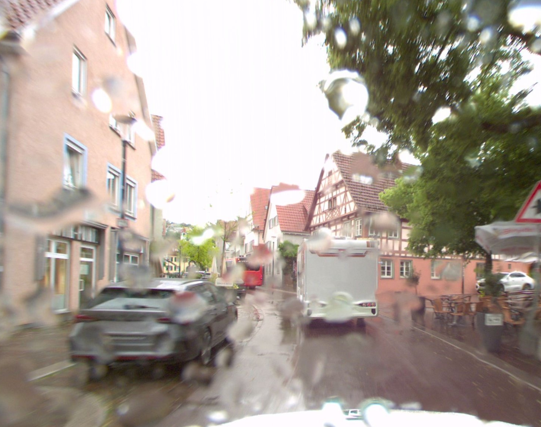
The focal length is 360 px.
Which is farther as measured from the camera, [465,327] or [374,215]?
[374,215]

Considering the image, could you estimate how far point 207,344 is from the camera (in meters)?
6.28

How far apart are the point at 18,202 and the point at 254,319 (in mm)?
6794

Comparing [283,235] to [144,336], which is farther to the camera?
[283,235]

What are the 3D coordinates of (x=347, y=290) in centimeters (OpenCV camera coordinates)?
(224, 216, 997)

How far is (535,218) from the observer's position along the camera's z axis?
531 cm

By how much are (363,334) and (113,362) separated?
656cm

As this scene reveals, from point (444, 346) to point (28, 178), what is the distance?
10.3 m

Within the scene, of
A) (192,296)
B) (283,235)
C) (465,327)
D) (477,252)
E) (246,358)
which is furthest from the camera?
(283,235)

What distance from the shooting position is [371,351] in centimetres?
957

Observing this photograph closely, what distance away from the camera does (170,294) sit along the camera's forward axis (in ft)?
18.7

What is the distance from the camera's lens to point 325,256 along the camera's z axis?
10.1 m

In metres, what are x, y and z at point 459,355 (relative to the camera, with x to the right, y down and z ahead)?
(3.42, 2.50, 5.68)

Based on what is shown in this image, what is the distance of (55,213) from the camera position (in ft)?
35.5

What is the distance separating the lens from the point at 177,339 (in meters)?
5.39

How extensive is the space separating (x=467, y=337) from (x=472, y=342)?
499 mm

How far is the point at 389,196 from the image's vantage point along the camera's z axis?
1574 centimetres

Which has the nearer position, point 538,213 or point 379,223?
point 538,213

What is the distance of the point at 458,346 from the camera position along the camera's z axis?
20.9 ft

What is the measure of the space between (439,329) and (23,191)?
10.6 meters

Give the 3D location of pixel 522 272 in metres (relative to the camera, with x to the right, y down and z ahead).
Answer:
(18.69, 4.03, 23.07)

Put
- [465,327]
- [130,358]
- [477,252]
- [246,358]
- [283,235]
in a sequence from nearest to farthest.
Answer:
1. [130,358]
2. [246,358]
3. [465,327]
4. [477,252]
5. [283,235]

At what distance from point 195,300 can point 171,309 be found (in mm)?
586
